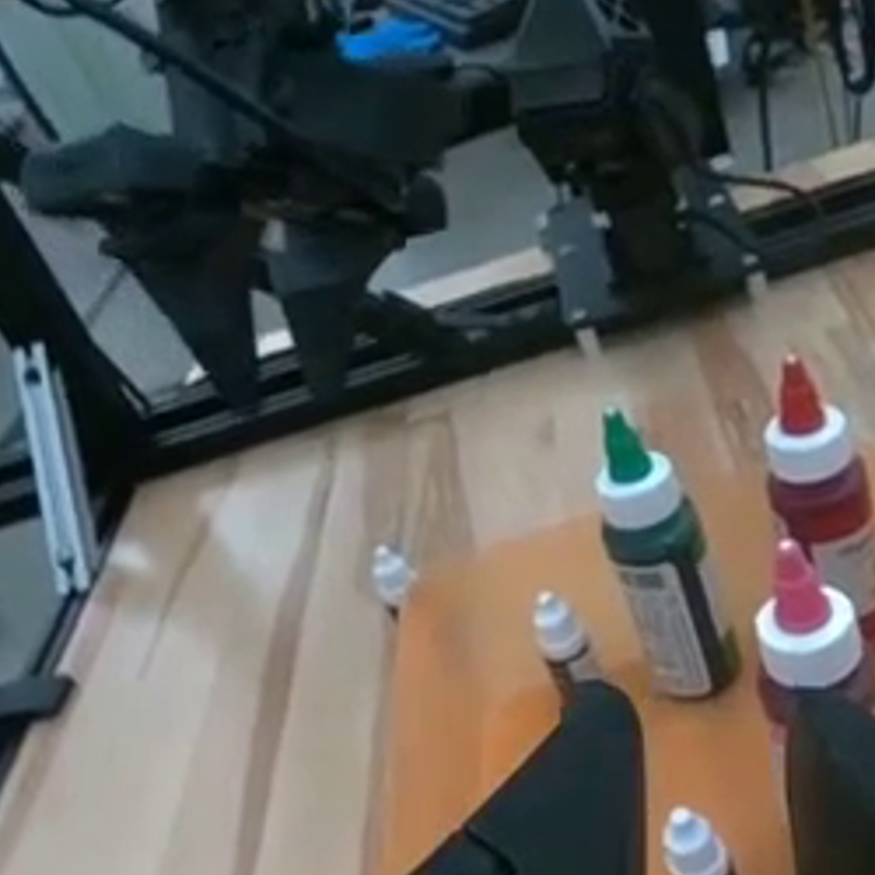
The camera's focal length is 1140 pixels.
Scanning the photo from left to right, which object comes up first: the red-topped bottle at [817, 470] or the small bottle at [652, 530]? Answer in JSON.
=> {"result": "the small bottle"}
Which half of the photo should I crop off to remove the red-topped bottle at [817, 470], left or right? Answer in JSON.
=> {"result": "right"}
